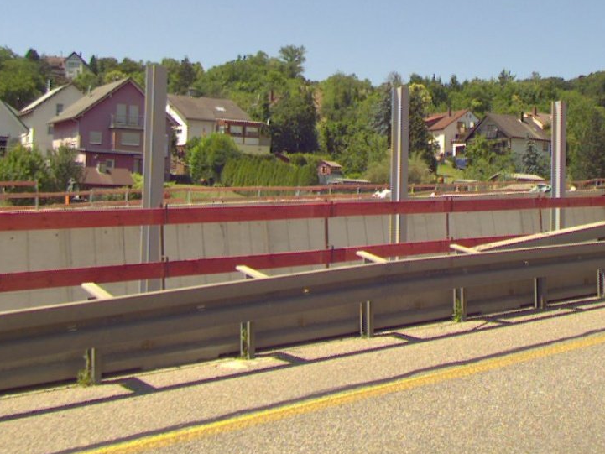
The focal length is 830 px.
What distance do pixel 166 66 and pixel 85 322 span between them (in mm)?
23392

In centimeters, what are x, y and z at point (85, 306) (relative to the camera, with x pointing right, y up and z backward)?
(-858, -298, -3340)

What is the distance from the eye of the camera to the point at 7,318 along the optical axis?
103 feet

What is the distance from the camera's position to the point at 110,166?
2880 inches

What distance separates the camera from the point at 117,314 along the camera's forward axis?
3431 centimetres

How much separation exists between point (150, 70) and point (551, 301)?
6256mm

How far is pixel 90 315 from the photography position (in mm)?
33549

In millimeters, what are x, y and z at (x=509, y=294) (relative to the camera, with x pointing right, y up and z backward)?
(2285, -710, -9201)

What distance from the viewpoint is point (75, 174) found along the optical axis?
55.5 metres

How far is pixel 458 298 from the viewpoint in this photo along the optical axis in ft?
28.1

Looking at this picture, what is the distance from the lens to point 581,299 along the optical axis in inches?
384

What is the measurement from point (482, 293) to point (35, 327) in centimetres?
2629

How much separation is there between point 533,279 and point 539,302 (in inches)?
10.5

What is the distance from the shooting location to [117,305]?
34364mm

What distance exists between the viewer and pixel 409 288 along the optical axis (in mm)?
7397

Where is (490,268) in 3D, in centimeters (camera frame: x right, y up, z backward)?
(185, -38, -823)
